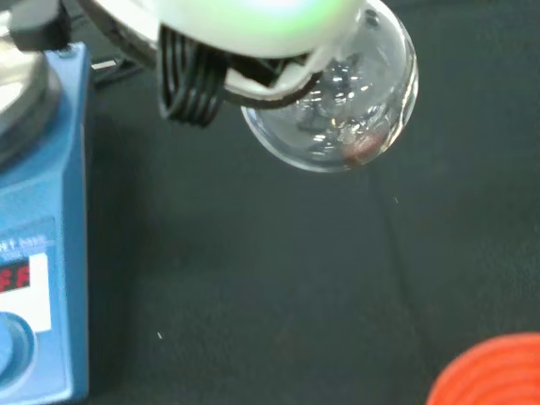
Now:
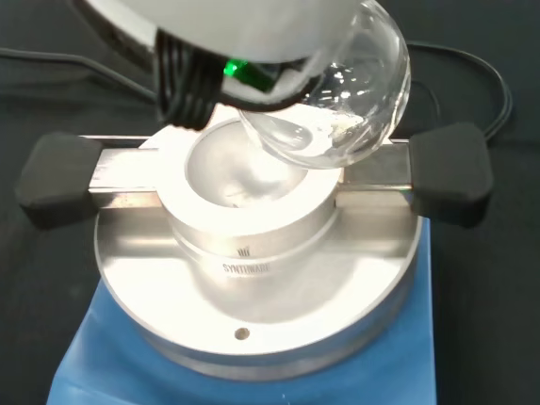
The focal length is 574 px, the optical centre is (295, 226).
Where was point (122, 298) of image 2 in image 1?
out of view
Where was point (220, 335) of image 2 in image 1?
out of view
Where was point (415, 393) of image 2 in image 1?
[52, 170]
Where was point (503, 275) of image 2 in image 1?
[172, 127]
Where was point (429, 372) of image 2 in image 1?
[64, 158]
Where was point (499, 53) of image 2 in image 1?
out of view
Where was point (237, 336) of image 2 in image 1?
out of view
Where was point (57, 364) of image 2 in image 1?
out of view
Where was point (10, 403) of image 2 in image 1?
out of view
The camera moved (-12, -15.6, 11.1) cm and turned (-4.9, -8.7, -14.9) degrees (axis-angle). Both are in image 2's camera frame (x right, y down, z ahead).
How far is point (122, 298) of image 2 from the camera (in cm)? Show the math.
In image 1: out of view, so can't triangulate
Estimated depth ≈ 23.3 cm
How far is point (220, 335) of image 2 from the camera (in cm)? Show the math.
In image 1: out of view, so can't triangulate
Estimated depth ≈ 22.0 cm
